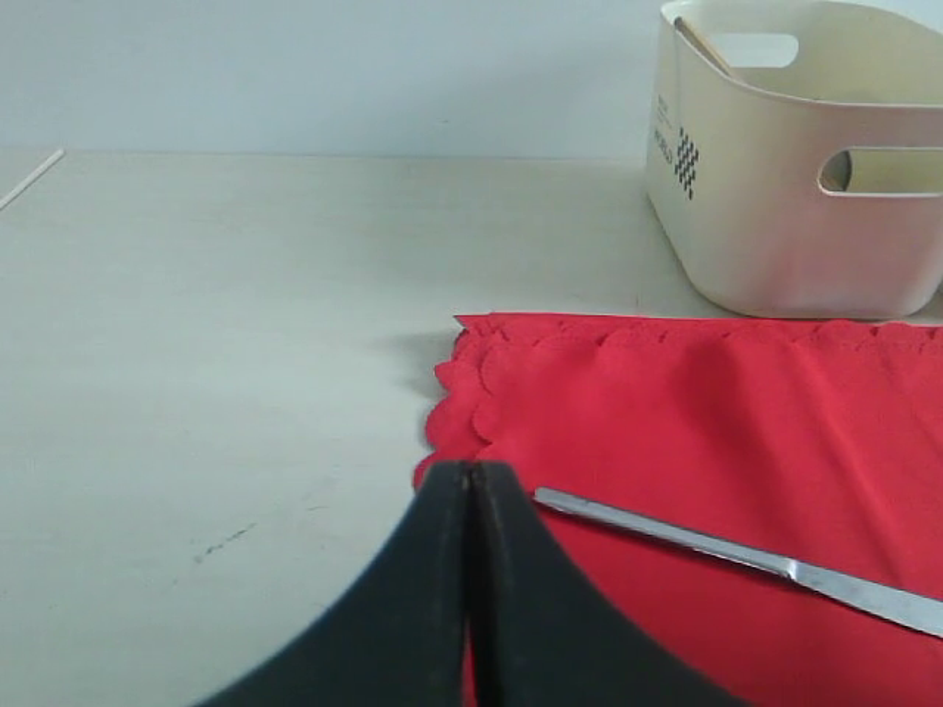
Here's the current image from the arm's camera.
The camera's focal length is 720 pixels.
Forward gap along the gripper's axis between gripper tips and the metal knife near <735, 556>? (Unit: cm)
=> ~15.1 centimetres.
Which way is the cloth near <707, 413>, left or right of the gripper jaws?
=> Right.
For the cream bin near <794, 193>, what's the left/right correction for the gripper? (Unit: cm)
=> Right by 16.9 centimetres.
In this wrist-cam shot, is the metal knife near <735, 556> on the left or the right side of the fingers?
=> Right.
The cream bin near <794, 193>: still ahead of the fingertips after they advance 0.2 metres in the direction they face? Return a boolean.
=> True
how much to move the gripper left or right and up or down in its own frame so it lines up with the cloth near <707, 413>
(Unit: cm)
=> Right by 12.0 centimetres; down by 10.2 centimetres.
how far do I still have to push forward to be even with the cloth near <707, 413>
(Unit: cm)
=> ~22.9 centimetres.
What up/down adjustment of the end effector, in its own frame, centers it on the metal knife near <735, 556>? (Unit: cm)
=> Down by 12.8 centimetres.
